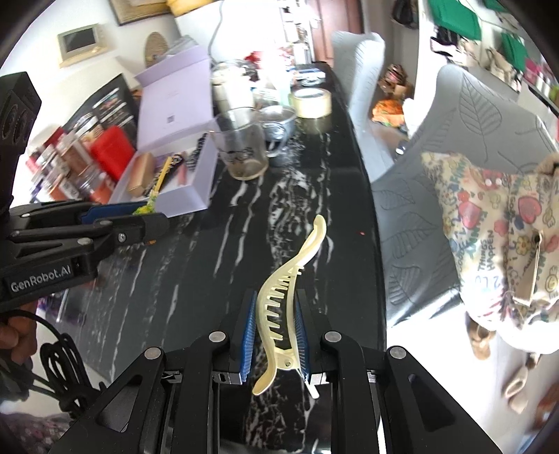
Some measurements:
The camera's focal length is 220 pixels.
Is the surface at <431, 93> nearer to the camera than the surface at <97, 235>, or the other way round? the surface at <97, 235>
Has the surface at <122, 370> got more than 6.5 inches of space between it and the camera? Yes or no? yes
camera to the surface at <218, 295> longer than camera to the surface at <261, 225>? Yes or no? no
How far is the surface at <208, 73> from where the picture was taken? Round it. about 16 inches
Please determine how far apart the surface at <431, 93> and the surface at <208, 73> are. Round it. about 75 inches
